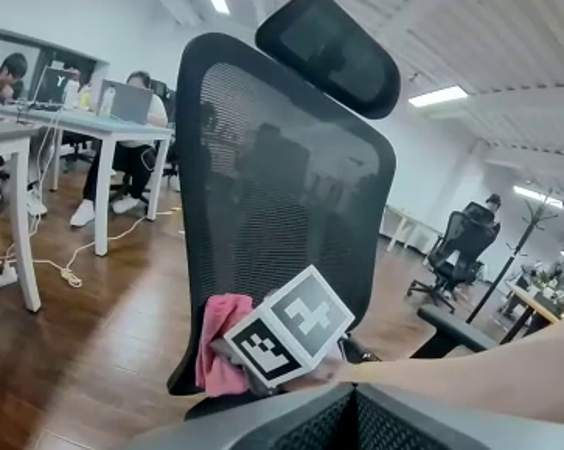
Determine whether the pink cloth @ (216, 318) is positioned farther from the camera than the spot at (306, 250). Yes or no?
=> No
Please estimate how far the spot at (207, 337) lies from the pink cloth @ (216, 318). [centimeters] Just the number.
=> 2.7
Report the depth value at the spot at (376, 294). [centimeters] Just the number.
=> 206.9
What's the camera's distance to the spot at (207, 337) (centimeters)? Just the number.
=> 28.4
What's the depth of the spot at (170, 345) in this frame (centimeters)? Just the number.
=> 97.3
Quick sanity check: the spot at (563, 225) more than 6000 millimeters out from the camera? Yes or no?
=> No
